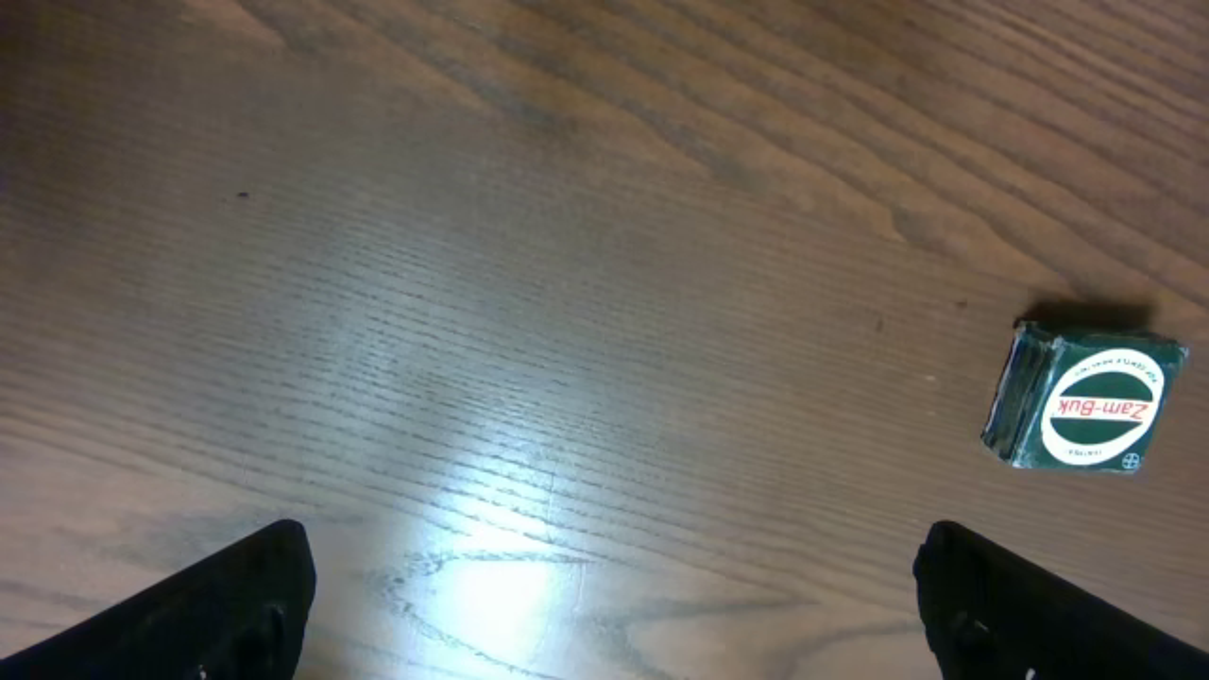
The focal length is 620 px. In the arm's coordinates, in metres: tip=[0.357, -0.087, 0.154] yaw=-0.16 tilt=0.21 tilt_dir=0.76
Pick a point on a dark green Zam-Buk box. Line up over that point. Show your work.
Dark green Zam-Buk box: pixel (1085, 386)
Where the gripper would land: (555, 309)
Offset right in the image ≈ 0.222 m
Offset up in the image ≈ -0.029 m
Image right, in the arm's axes = (cos(yaw), sin(yaw)) = (cos(-0.16), sin(-0.16)) = (0.987, -0.159)
Image up, in the arm's axes = (-sin(yaw), cos(yaw)) = (0.159, 0.987)
Move = offset right * image right + offset up * image up = 0.222 * (0.987, -0.159) + (-0.029) * (0.159, 0.987) = (0.215, -0.064) m
Goal = tip + move = (0.357, -0.087) + (0.215, -0.064) = (0.572, -0.151) m
Distance to move = sqrt(0.215^2 + (-0.064)^2) = 0.224 m
Lined up to begin with (within 0.02 m)? 0.224 >= 0.02, so no
